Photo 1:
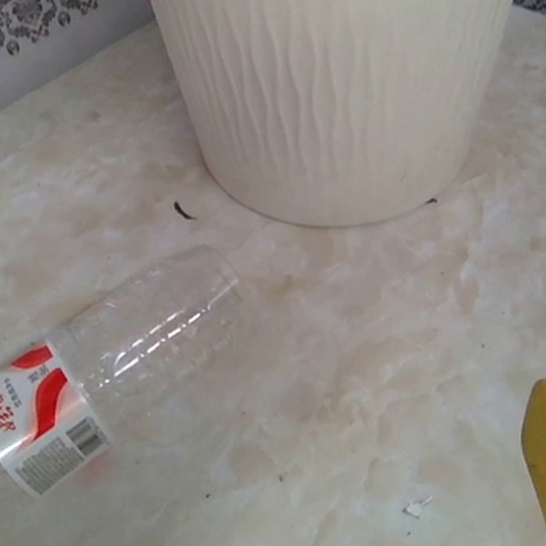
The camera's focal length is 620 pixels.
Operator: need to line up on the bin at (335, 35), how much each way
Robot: right: 0.042 m; up: 0.002 m
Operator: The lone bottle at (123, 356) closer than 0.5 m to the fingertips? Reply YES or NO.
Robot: YES
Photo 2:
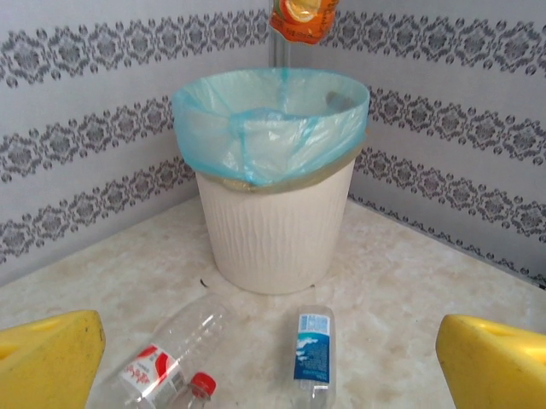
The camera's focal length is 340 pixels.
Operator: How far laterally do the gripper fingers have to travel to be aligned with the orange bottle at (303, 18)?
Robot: right: 0.031 m
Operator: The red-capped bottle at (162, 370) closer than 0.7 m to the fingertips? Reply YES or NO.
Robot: YES
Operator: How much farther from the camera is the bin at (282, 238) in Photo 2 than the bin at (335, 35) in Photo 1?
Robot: 0.155 m
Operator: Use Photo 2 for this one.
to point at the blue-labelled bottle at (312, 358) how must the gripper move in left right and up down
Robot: right: 0.051 m; down: 0.260 m
